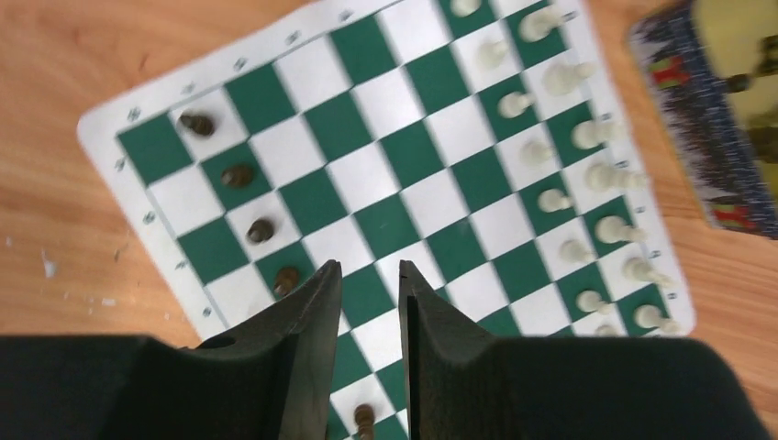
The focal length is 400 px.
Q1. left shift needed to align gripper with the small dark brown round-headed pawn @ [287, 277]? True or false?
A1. true

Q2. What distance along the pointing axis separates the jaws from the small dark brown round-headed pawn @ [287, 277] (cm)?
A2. about 6.0 centimetres

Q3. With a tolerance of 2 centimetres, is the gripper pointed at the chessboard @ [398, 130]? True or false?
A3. false

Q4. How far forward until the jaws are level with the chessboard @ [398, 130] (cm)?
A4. about 13.6 centimetres

